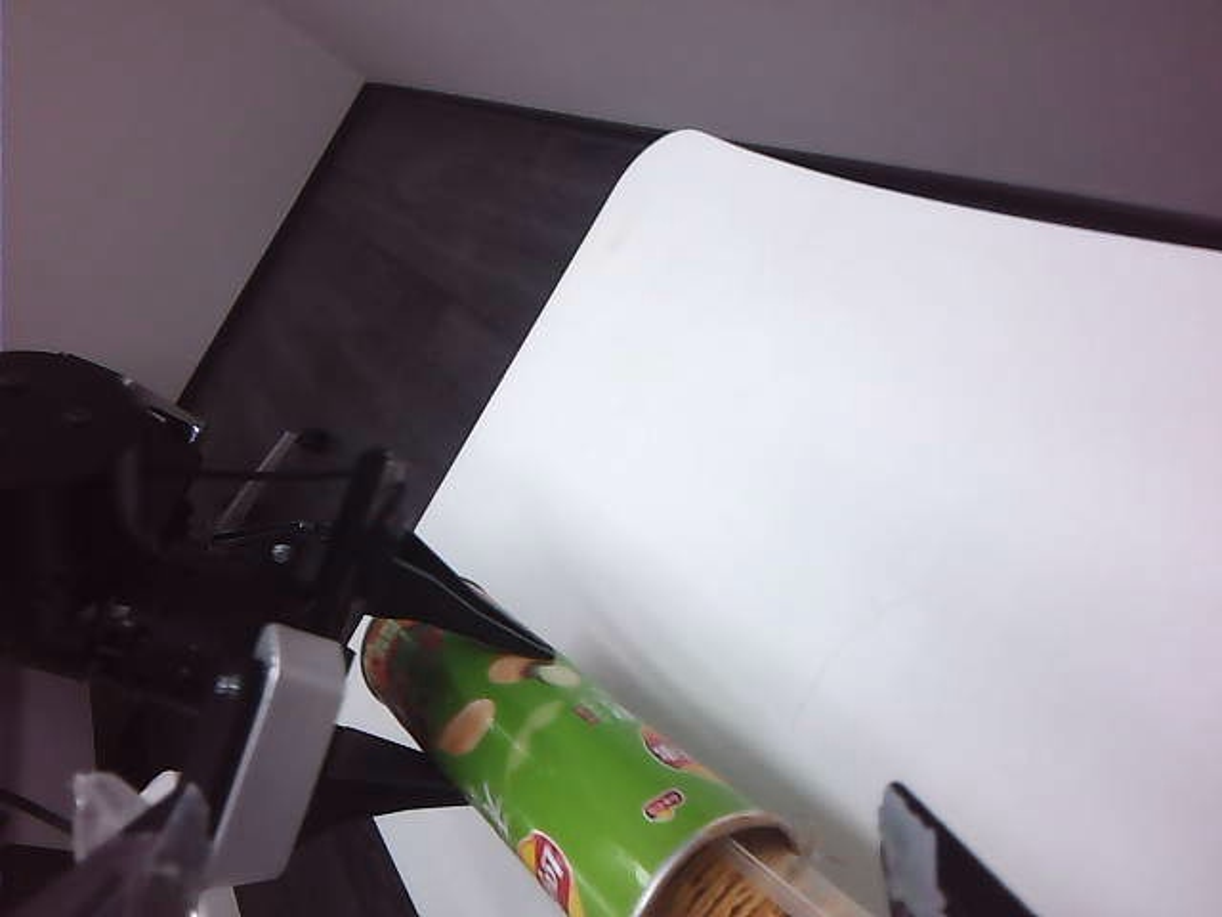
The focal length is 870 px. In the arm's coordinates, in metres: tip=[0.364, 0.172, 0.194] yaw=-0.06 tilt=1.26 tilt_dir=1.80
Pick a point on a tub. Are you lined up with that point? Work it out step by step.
Tub: at (556, 755)
Spot straight below the gripper: below the image
Offset right in the image ≈ -0.129 m
Offset up in the image ≈ 0.053 m
Image right, in the arm's axes = (cos(yaw), sin(yaw)) = (cos(-0.06), sin(-0.06)) = (0.998, -0.060)
Image up, in the arm's axes = (-sin(yaw), cos(yaw)) = (0.060, 0.998)
Move = offset right × image right + offset up × image up = -0.129 × (0.998, -0.060) + 0.053 × (0.060, 0.998) = (-0.126, 0.061) m
Target = tip + move = (0.364, 0.172) + (-0.126, 0.061) = (0.238, 0.233) m
Distance to move = √((-0.126)² + 0.061²) = 0.140 m
Lined up (within 0.02 m)? 0.140 ≥ 0.02, so no
